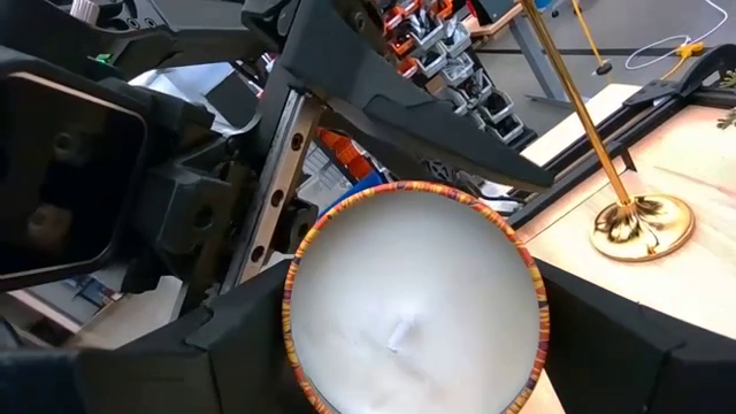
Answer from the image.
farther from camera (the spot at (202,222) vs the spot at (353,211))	the spot at (202,222)
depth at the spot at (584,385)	3.0 inches
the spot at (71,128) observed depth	3.3 inches
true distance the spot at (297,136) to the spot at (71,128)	2.4 inches
